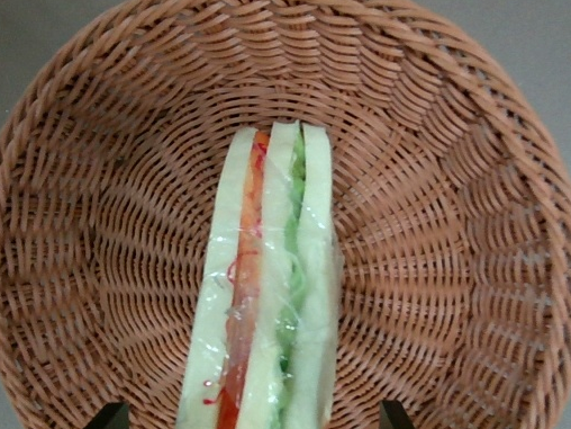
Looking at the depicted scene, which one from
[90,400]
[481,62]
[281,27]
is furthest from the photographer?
[90,400]

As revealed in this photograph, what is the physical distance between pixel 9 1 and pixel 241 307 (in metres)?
0.248

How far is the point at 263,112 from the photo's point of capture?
23.1 centimetres

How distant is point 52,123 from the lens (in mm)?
221

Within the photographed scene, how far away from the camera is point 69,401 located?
9.66 inches

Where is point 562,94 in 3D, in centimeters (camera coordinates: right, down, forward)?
(14.4, -6.3, 21.9)

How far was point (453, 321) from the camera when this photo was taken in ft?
0.736

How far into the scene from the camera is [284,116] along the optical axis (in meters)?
0.230

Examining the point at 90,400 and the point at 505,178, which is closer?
the point at 505,178

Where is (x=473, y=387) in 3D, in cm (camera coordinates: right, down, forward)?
(9.6, 8.9, 21.3)

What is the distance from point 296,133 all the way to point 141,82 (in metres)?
0.085

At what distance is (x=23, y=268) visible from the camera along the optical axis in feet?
0.782

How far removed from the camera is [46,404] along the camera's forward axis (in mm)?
240

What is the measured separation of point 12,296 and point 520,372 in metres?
0.256

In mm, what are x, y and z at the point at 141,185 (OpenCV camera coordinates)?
(-81, -16, 251)

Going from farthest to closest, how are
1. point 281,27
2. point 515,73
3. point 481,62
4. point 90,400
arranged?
1. point 90,400
2. point 515,73
3. point 281,27
4. point 481,62

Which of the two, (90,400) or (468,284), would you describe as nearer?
(468,284)

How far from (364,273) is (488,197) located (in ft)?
0.236

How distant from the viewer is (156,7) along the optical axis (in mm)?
195

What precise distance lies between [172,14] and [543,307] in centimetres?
20.6

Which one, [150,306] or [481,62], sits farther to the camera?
[150,306]

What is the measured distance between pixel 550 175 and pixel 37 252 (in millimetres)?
254

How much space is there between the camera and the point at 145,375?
0.264 m
